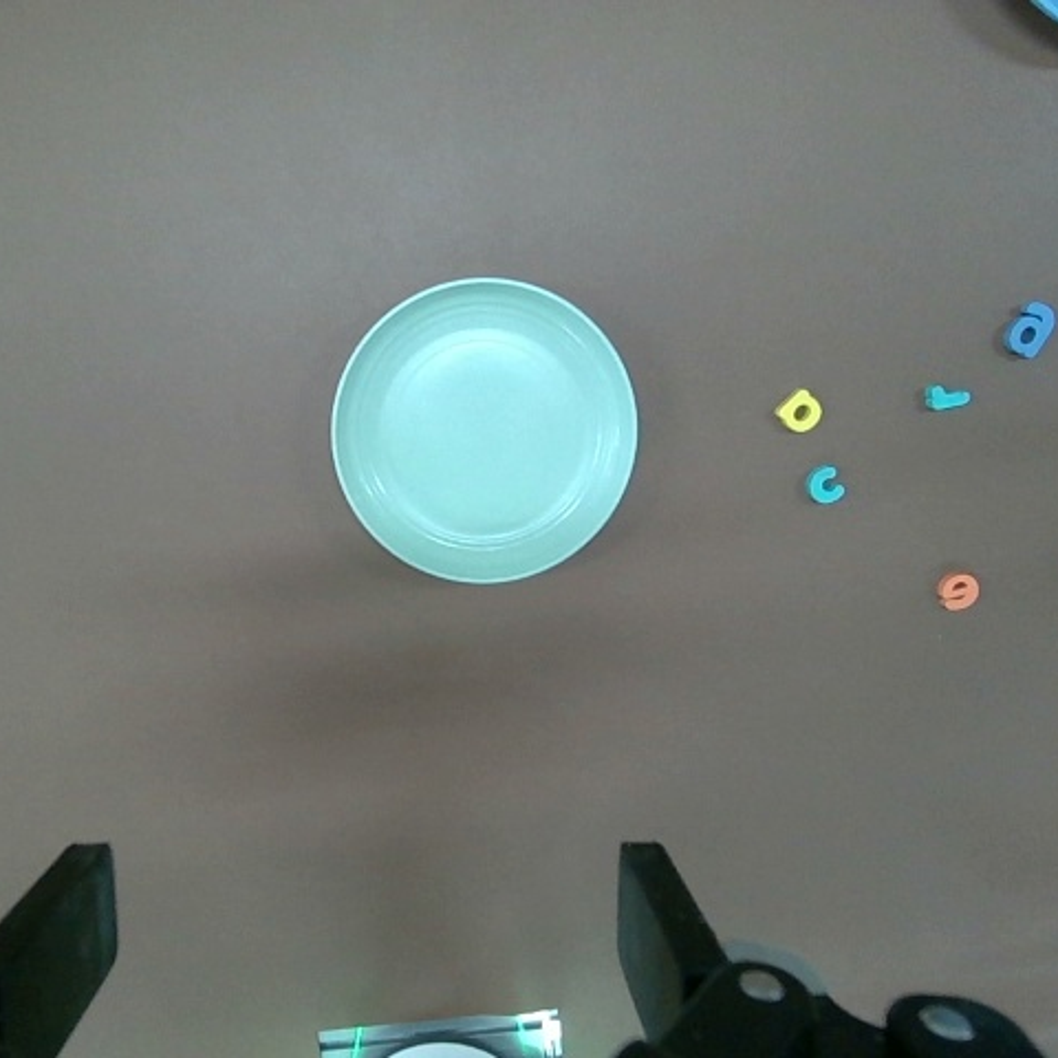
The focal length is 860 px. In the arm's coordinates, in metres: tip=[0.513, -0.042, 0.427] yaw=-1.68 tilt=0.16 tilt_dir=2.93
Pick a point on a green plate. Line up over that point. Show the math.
Green plate: at (486, 433)
Where the gripper would land: (418, 473)
Offset right in the picture ≈ 0.045 m
Offset up in the picture ≈ 0.026 m
Picture right, in the arm's axes = (cos(yaw), sin(yaw)) = (cos(-1.68), sin(-1.68)) = (-0.109, -0.994)
Picture up, in the arm's axes = (-sin(yaw), cos(yaw)) = (0.994, -0.109)
Move = offset right * picture right + offset up * picture up = 0.045 * (-0.109, -0.994) + 0.026 * (0.994, -0.109) = (0.021, -0.048) m
Target = tip + move = (0.513, -0.042) + (0.021, -0.048) = (0.534, -0.090) m
Length of the move = sqrt(0.021^2 + (-0.048)^2) = 0.052 m
Lined up before the move (within 0.02 m)? 0.052 >= 0.02, so no
